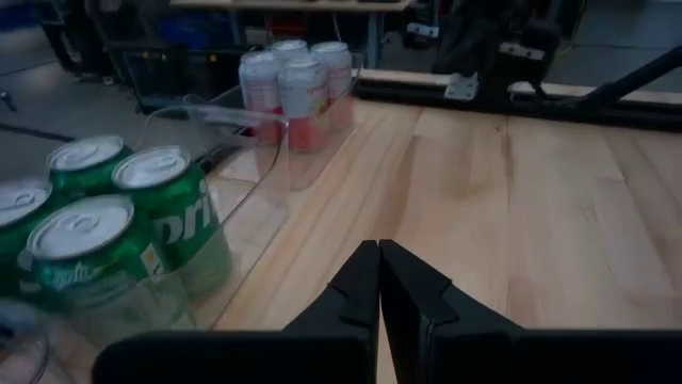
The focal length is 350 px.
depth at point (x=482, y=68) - 41 cm
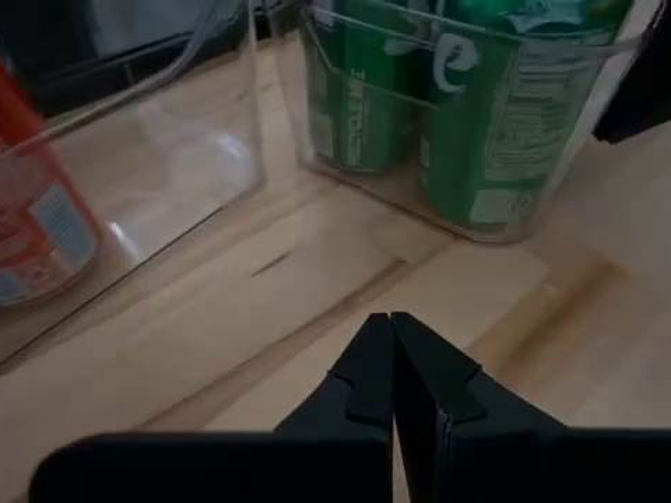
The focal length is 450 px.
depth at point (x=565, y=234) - 23 cm
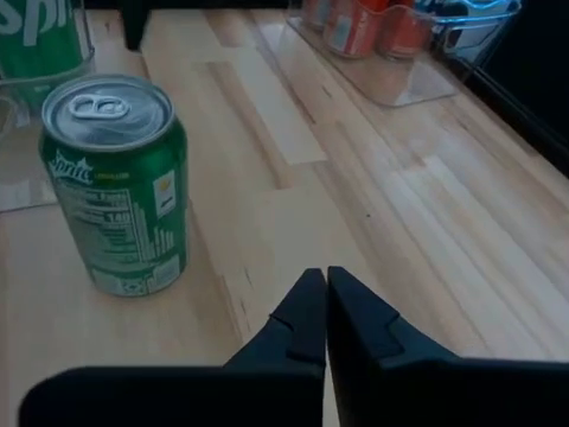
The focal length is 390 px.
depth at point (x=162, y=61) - 42 cm
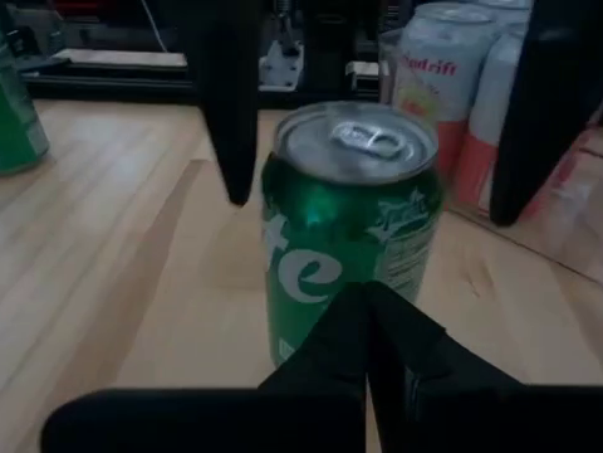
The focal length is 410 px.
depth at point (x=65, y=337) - 22 cm
